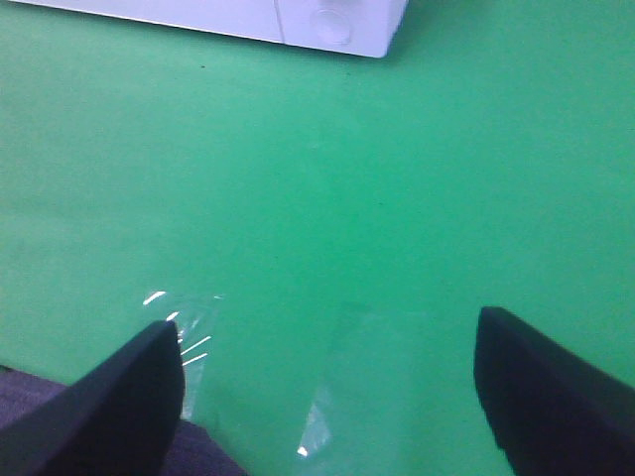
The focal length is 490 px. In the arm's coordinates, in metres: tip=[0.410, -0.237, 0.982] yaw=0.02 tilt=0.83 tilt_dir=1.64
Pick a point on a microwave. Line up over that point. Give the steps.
Microwave: pixel (355, 27)
Where the gripper would land: (338, 438)
Gap right in the picture ≈ 0.022 m
Gap up in the picture ≈ 0.296 m
Picture right, in the arm's axes = (cos(yaw), sin(yaw)) = (cos(0.02), sin(0.02)) = (1.000, 0.020)
Picture up, in the arm's axes = (-sin(yaw), cos(yaw)) = (-0.020, 1.000)
Move = gap right * picture right + gap up * picture up = 0.022 * (1.000, 0.020) + 0.296 * (-0.020, 1.000) = (0.016, 0.296) m
New position = tip + move = (0.410, -0.237) + (0.016, 0.296) = (0.426, 0.059) m
Distance to move = sqrt(0.016^2 + 0.296^2) = 0.296 m
Lined up to begin with (within 0.02 m)? 0.296 >= 0.02, so no
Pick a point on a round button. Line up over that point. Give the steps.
Round button: pixel (333, 29)
Where the gripper would land: (338, 438)
Gap right in the picture ≈ 0.004 m
Gap up in the picture ≈ 0.302 m
Picture right, in the arm's axes = (cos(yaw), sin(yaw)) = (cos(0.02), sin(0.02)) = (1.000, 0.020)
Picture up, in the arm's axes = (-sin(yaw), cos(yaw)) = (-0.020, 1.000)
Move = gap right * picture right + gap up * picture up = 0.004 * (1.000, 0.020) + 0.302 * (-0.020, 1.000) = (-0.002, 0.302) m
New position = tip + move = (0.410, -0.237) + (-0.002, 0.302) = (0.408, 0.065) m
Distance to move = sqrt((-0.002)^2 + 0.302^2) = 0.302 m
Lined up to begin with (within 0.02 m)? 0.302 >= 0.02, so no
